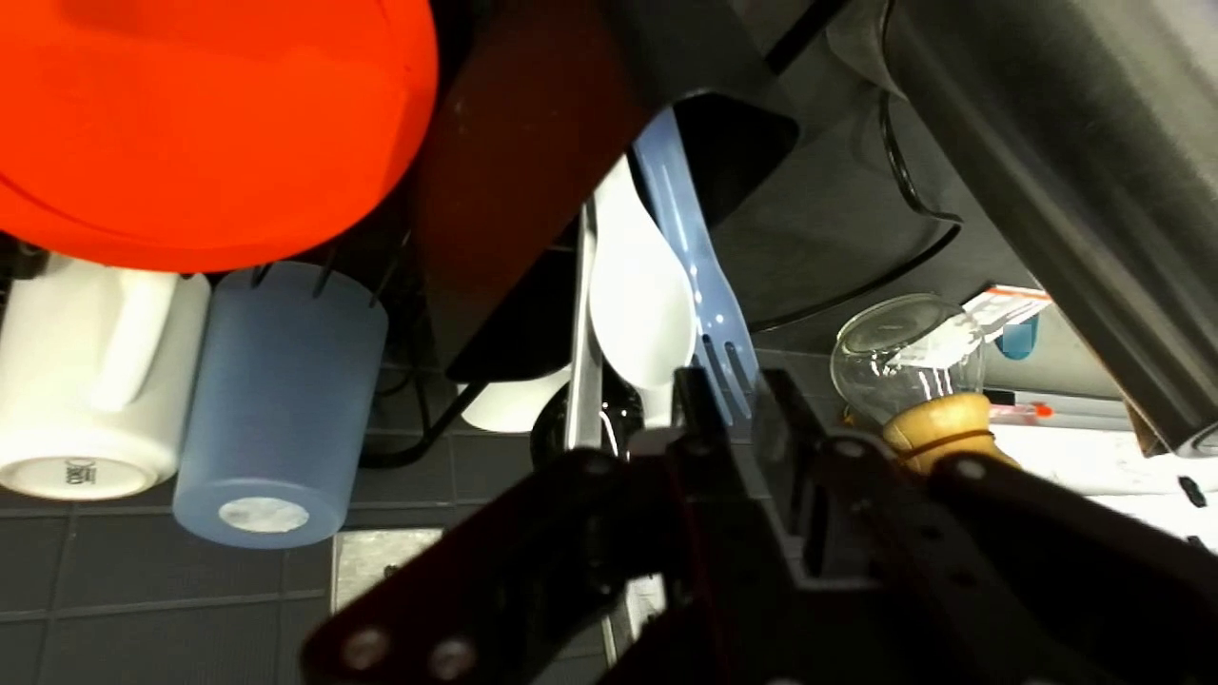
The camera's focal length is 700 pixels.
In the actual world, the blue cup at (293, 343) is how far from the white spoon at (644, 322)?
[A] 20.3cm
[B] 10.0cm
[A]
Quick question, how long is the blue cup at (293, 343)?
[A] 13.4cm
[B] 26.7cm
[A]
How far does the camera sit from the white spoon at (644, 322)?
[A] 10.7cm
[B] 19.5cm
[B]
